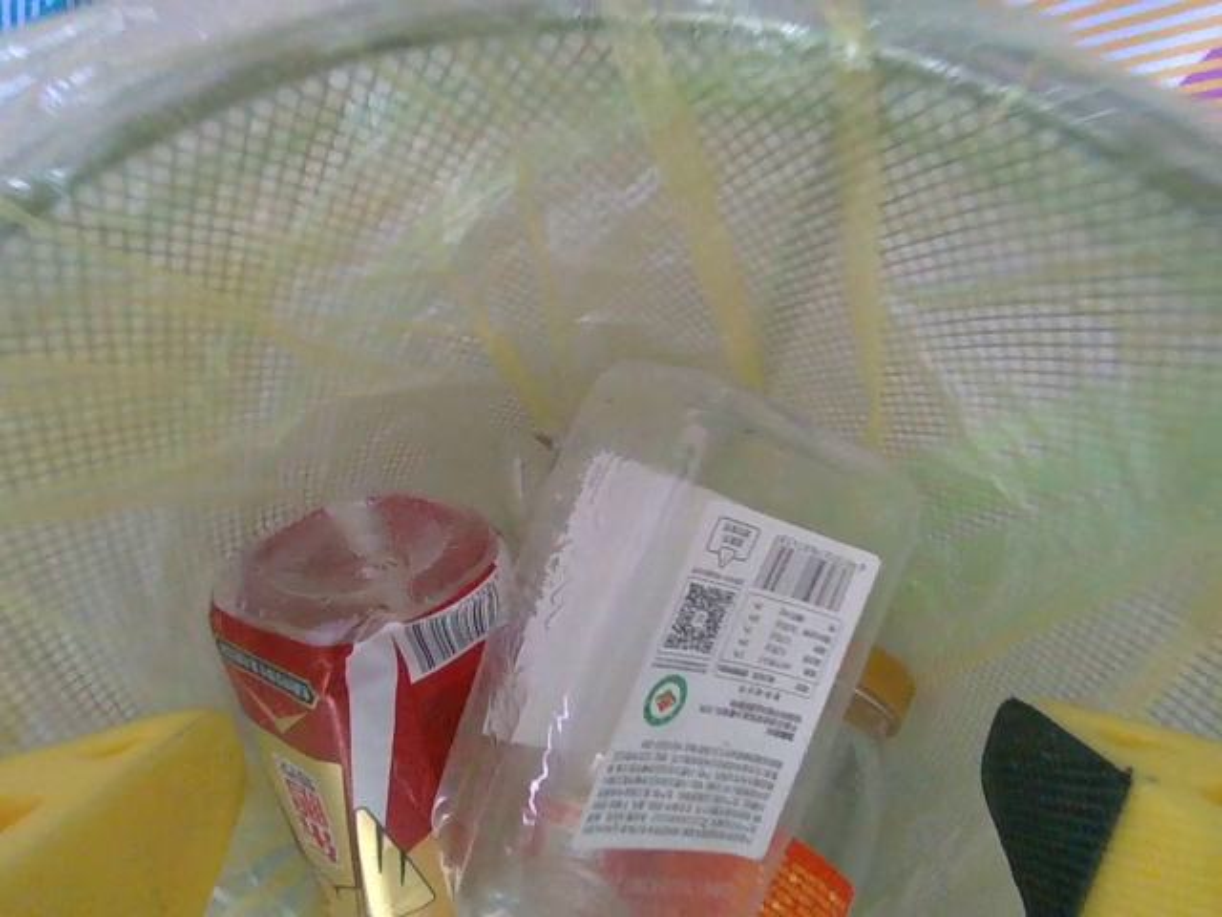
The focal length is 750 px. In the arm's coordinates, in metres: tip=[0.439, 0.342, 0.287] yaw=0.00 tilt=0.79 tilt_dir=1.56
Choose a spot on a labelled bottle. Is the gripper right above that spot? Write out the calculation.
Labelled bottle: at (604, 782)
Spot straight below the gripper: (610, 733)
Gap right in the image ~ -0.002 m
Gap up in the image ~ -0.011 m
Image right, in the arm's axes = (cos(yaw), sin(yaw)) = (cos(0.00), sin(0.00)) = (1.000, 0.000)
Image up, in the arm's axes = (-sin(yaw), cos(yaw)) = (0.000, 1.000)
Move = gap right * image right + gap up * image up = -0.002 * (1.000, 0.000) + (-0.011) * (0.000, 1.000) = (-0.002, -0.011) m
Target = tip + move = (0.439, 0.342) + (-0.002, -0.011) = (0.437, 0.331) m
Distance to move = sqrt((-0.002)**2 + (-0.011)**2) = 0.011 m
Lined up (within 0.02 m)? 0.011 < 0.02, so yes
